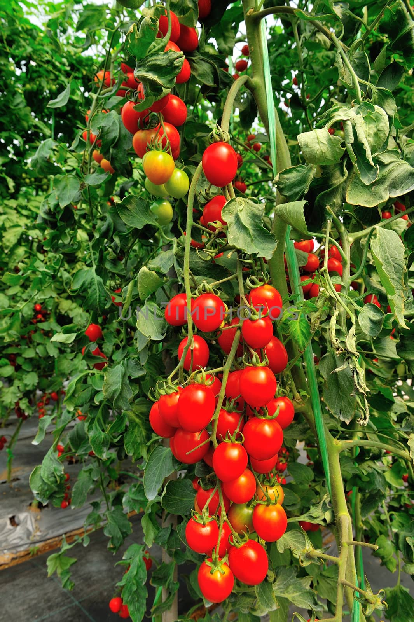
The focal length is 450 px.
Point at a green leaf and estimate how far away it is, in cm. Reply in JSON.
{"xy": [392, 269], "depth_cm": 36.2}
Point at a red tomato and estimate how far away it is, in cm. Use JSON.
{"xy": [196, 407], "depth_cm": 34.8}
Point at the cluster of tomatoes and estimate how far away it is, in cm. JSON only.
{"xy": [230, 434], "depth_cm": 37.5}
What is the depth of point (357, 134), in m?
0.34
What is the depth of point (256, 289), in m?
0.39
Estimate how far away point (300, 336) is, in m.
0.39
